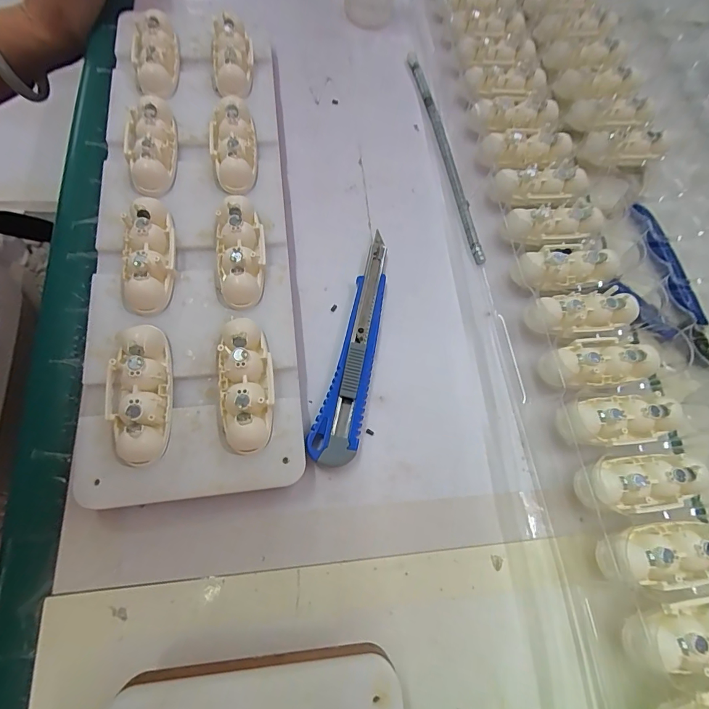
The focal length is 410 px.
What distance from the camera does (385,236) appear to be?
0.262 m

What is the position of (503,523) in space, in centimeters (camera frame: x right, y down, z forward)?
(7.6, 8.6, 20.9)

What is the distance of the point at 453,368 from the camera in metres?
0.234

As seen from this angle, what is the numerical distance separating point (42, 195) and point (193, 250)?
0.574m

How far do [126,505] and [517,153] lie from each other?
0.993 feet

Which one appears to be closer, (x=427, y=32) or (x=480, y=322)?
(x=480, y=322)

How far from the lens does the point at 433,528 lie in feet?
0.673

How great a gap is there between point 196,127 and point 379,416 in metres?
0.203

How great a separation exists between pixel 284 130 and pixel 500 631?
0.319 m

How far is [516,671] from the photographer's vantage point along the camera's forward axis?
0.618 ft

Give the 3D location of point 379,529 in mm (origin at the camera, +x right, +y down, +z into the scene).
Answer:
(12, 86, 201)

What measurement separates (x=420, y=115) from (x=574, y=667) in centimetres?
34.1

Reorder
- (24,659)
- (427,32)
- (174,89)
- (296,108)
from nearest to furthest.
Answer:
(24,659) < (174,89) < (296,108) < (427,32)

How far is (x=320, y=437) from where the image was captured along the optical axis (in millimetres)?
205

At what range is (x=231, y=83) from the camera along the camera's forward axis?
0.836 feet

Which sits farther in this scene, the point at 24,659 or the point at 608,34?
the point at 608,34

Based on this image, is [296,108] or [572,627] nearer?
[572,627]

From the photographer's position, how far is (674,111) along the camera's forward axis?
29.3 cm

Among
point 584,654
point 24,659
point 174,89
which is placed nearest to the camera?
point 24,659

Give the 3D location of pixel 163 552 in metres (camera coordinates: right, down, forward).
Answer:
(-0.087, 0.090, 0.187)

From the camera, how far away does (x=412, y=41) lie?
329 mm

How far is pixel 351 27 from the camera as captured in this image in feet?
1.045

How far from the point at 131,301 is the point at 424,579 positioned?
0.195 meters
